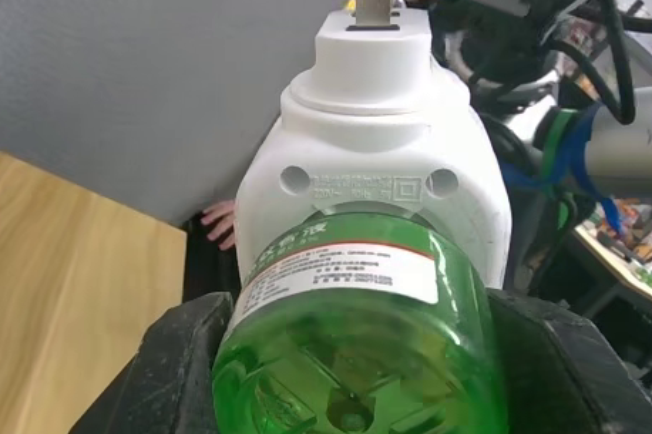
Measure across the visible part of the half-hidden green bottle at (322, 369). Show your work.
Actual span ~ 4.1 cm
Opposite edges: (214, 387), (492, 342)
Span in the image = sqrt((492 - 214)**2 + (387 - 342)**2) = 282 px
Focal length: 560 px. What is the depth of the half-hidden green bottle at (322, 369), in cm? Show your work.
Depth = focal length * actual span / span in the image = 560 * 4.1 / 282 = 8.1 cm
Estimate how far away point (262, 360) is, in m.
0.081
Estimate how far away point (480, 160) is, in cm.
10.1
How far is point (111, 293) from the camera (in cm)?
46.7
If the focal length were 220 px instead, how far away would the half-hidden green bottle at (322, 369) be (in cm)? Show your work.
Depth = focal length * actual span / span in the image = 220 * 4.1 / 282 = 3.2 cm
